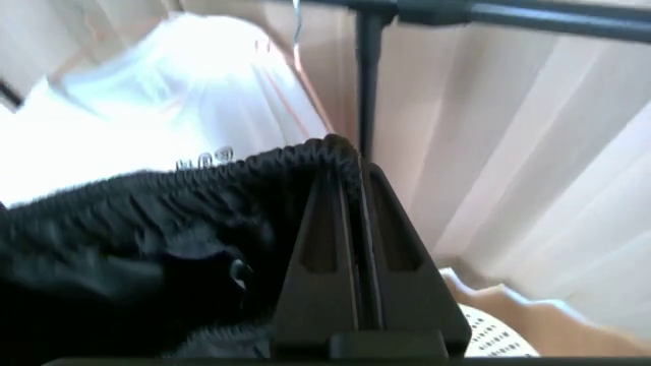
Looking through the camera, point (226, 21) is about 0.465 metres away.
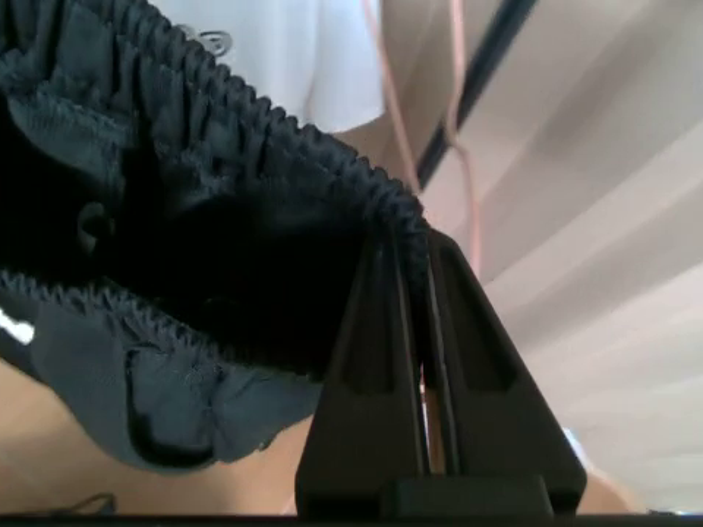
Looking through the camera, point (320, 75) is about 0.609 metres away.
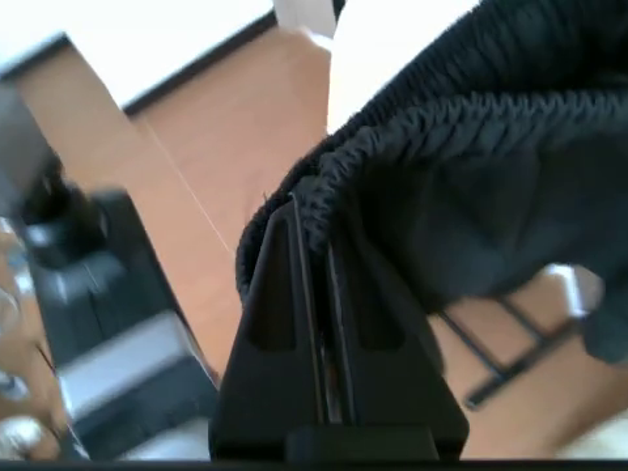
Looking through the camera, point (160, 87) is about 1.817 metres away.
